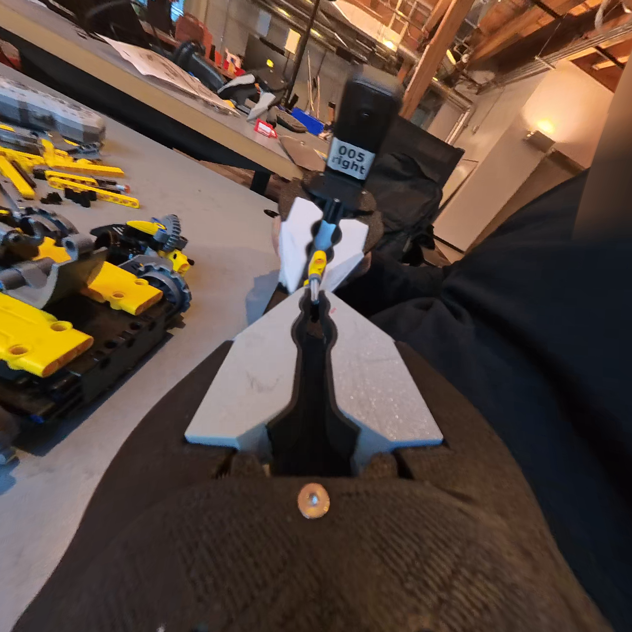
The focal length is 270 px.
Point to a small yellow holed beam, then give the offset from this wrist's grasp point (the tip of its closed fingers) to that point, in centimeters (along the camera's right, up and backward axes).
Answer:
(317, 265), offset (0.1, 1.5, -0.2)

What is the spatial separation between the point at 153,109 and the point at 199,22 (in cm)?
368.3

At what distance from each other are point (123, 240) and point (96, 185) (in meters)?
0.160

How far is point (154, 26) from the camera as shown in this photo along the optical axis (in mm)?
2981

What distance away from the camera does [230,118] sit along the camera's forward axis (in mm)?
570

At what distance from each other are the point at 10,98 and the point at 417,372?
0.504 meters

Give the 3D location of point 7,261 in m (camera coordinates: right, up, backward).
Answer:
(-0.150, 0.027, -0.129)

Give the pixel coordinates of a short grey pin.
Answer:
(313,290)

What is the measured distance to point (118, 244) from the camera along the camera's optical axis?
18.8 cm

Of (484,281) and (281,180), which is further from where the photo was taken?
(281,180)

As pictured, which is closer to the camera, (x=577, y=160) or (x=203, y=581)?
(x=203, y=581)

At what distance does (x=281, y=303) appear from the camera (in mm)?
116

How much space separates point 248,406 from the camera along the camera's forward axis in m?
0.072

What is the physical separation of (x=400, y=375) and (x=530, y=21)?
5.723 meters

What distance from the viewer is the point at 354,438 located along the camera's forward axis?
0.226 ft

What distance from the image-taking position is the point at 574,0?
2903 millimetres

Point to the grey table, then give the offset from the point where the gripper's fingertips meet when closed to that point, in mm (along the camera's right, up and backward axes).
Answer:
(212, 212), offset (-145, 130, -219)

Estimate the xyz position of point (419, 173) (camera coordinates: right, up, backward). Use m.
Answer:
(0.366, 0.506, -0.940)

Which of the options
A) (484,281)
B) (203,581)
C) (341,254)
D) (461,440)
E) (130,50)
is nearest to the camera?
(203,581)

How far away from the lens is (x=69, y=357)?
0.114 meters
